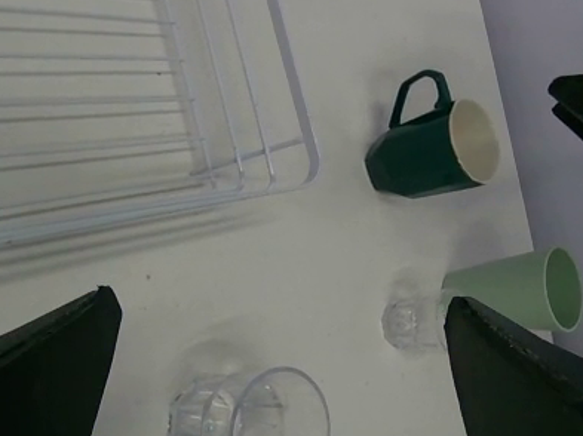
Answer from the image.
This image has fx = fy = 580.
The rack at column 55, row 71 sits 395 mm from the camera.
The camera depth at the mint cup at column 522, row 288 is 571 mm.
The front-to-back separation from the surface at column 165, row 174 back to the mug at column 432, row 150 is 92 mm.
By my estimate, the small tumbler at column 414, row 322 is 567 mm from the camera.
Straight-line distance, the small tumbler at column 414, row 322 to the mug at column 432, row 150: 169 mm.
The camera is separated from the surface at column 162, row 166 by 439 mm.
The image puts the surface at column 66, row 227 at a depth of 374 mm.
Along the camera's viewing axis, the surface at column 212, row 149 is 473 mm out.
